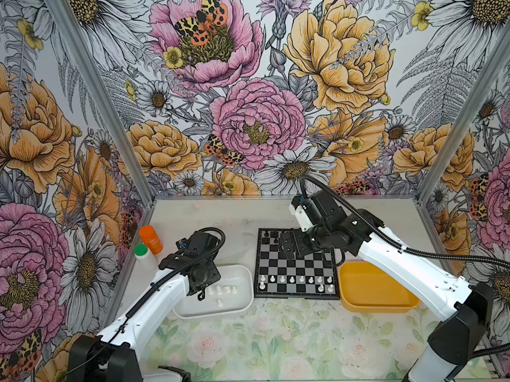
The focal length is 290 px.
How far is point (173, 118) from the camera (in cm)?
100.6
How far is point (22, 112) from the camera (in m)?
0.646
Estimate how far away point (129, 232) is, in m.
1.121
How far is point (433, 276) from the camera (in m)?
0.475
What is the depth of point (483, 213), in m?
0.928
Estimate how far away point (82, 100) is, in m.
0.859
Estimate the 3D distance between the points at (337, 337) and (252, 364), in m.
0.263
